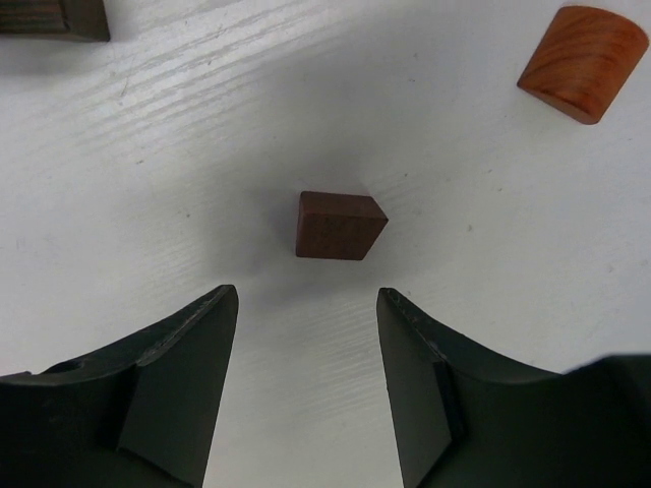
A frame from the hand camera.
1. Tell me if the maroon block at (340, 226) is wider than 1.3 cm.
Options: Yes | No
Yes
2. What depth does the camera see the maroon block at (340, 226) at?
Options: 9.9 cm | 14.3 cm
14.3 cm
